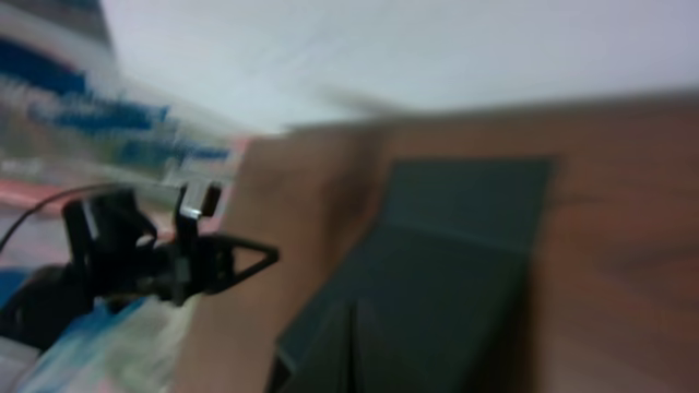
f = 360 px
I'd like to know which is nearer the camera: the spot at pixel column 247, row 56 or the spot at pixel column 134, row 144. Tell me briefly.
=> That's the spot at pixel column 247, row 56.
Figure out the depth difference between the spot at pixel column 166, row 193 and the closer spot at pixel column 421, row 227
Tell me briefly.
=> Roughly 771 millimeters farther from the camera.
How far from the camera would you say the spot at pixel column 165, row 378 is? Tell me briefly.
=> That's 1196 millimeters.
How far is it from the spot at pixel column 247, row 56 over to the spot at pixel column 371, row 105? Tell me briefly.
=> About 178 millimeters.
Let me know the depth of the spot at pixel column 371, row 105. Tell me briefly.
=> Somewhere near 459 millimeters.
